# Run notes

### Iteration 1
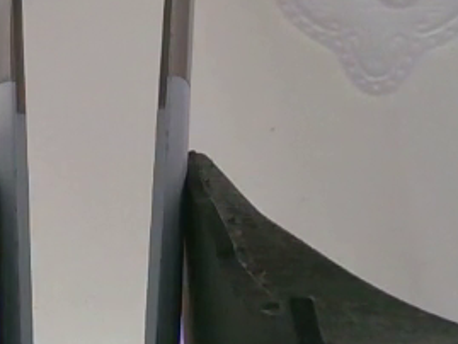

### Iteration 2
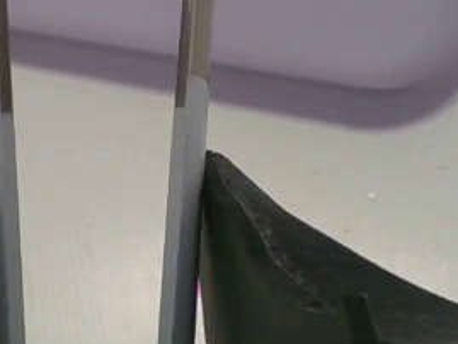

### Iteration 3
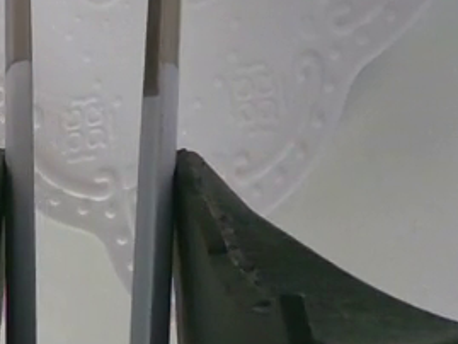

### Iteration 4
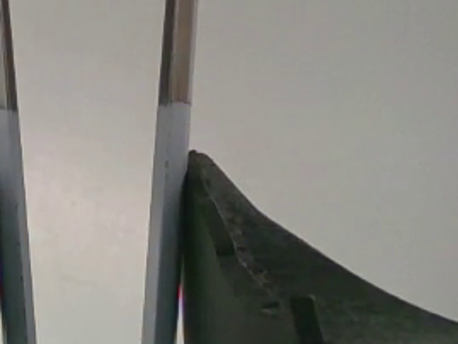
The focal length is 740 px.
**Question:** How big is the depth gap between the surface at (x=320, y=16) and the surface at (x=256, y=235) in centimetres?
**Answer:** 15.7 cm

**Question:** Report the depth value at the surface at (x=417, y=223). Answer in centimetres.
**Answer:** 29.7 cm

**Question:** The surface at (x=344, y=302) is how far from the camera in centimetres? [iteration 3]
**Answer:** 8.3 cm

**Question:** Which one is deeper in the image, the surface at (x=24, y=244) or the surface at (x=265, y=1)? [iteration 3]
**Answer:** The surface at (x=265, y=1)

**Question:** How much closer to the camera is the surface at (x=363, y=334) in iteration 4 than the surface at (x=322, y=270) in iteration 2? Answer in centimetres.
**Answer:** 2.5 cm

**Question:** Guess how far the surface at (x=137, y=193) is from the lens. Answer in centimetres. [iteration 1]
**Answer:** 47.6 cm

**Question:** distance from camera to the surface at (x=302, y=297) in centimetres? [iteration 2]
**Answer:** 8.4 cm

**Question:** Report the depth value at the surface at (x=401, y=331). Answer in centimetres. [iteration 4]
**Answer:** 7.0 cm

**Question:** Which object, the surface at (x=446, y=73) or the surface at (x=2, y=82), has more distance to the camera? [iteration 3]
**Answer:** The surface at (x=2, y=82)

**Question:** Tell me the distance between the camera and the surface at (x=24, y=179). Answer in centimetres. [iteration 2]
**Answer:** 31.2 cm

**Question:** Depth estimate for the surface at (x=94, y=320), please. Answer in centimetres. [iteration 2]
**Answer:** 32.8 cm

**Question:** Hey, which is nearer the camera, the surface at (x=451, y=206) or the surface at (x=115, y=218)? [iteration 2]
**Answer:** The surface at (x=451, y=206)

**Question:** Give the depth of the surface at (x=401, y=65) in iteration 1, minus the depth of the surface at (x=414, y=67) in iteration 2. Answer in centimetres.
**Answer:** 20.8 cm

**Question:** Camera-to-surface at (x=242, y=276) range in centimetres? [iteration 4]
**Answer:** 9.1 cm

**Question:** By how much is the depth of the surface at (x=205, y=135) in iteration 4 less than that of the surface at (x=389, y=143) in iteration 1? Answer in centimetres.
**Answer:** 18.3 cm

